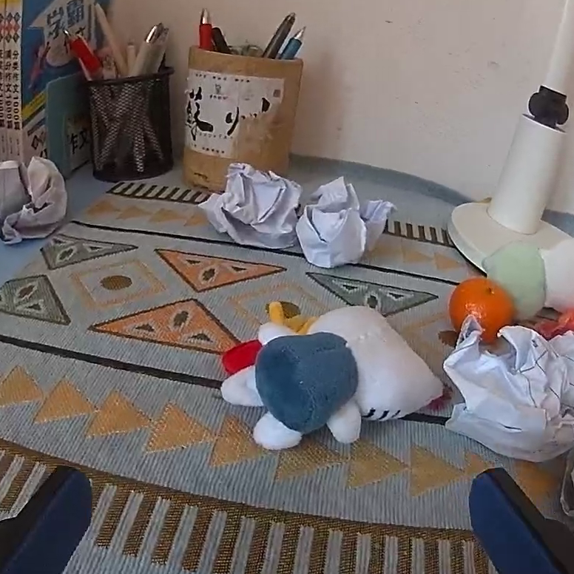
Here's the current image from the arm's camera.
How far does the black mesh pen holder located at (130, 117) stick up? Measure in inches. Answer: roughly 3in
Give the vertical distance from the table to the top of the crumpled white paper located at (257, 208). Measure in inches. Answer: roughly 2in
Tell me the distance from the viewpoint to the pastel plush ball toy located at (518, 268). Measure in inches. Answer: roughly 10in
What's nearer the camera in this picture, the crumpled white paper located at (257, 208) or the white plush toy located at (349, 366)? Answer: the white plush toy
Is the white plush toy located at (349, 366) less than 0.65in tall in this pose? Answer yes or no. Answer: no
